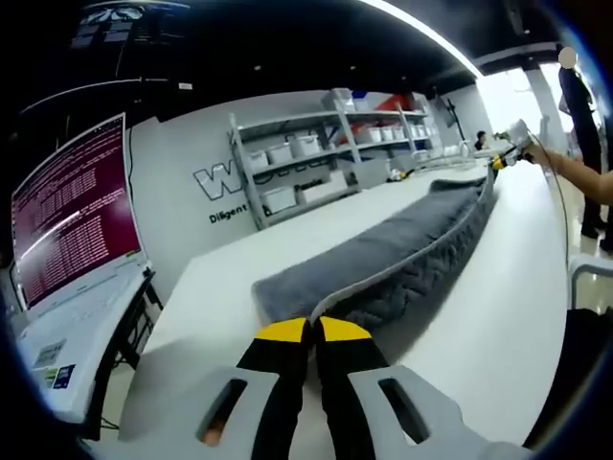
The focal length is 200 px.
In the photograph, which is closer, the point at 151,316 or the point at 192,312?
the point at 192,312

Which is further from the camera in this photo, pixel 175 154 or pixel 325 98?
pixel 325 98

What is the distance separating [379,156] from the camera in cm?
371.9

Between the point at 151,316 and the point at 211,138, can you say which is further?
the point at 211,138

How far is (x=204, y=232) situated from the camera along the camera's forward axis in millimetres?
2425

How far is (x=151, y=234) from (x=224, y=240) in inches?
40.50

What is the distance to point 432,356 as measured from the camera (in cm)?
11.8

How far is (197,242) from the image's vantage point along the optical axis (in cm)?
237.6

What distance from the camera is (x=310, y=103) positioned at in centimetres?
307.8

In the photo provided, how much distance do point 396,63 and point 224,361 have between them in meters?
4.41

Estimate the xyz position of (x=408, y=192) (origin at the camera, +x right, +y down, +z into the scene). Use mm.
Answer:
(443, -168, 838)

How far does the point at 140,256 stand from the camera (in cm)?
18.9

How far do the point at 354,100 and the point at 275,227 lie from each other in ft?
9.36

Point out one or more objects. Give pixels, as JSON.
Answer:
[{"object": "towel", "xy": [384, 254]}, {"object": "worktop", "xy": [479, 316]}]

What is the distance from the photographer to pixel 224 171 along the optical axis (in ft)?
8.27

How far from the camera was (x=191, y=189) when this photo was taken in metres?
2.31

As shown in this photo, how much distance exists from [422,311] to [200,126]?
123.13 inches

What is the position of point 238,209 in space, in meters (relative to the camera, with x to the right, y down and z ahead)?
(-0.986, -0.270, 2.633)
